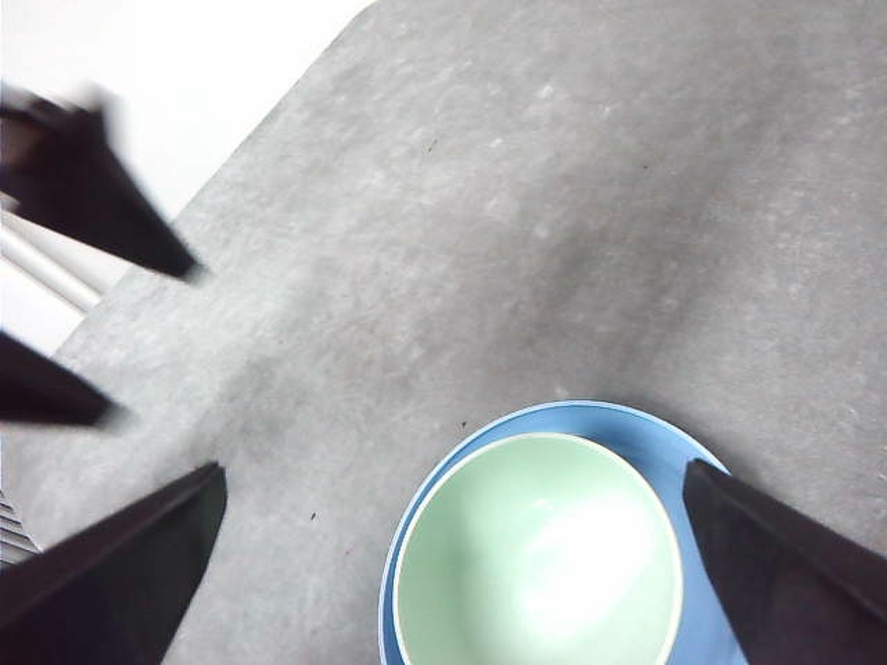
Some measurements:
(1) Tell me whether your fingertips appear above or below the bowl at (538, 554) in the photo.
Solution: In the photo, the fingertips are above the bowl at (538, 554).
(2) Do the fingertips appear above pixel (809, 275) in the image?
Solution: No.
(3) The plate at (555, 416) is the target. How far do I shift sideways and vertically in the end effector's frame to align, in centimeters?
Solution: Shift 5.8 centimeters right and 10.6 centimeters down.
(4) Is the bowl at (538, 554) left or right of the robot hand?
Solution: Should be right.
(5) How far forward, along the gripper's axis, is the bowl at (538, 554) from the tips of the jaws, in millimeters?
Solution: 169 millimeters more.
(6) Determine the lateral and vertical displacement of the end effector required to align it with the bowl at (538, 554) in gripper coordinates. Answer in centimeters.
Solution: You'd move 4.5 centimeters right and 16.5 centimeters down.
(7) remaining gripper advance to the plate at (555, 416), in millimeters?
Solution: Close to 216 millimeters.
